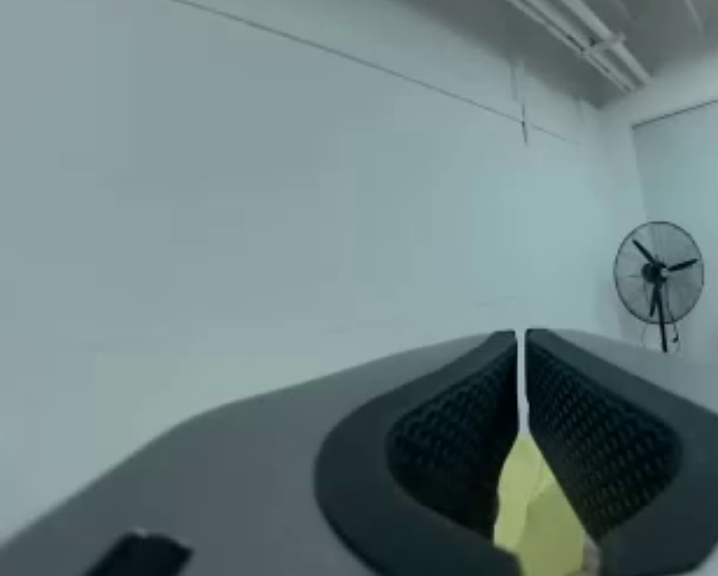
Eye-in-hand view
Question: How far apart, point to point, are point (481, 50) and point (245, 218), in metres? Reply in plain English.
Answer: Point (481, 50) and point (245, 218) are 1.6 m apart.

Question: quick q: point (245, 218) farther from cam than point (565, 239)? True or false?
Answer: False.

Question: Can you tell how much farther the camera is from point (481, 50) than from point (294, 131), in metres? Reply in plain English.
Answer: The depth of point (481, 50) exceeds that of point (294, 131) by 0.4 m.

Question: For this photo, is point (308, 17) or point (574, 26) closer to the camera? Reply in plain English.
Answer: When point (308, 17) and point (574, 26) are compared by distance to the camera, the closer is point (308, 17).

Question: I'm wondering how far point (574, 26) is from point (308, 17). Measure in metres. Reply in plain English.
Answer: A straight line from point (308, 17) to point (574, 26) would be 1.7 m long.

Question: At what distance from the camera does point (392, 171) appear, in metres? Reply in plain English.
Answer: From the lens, point (392, 171) is about 1.4 m away.

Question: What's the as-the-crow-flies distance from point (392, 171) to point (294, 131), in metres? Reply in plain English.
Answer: Straight-line distance, point (392, 171) to point (294, 131): 0.4 m.

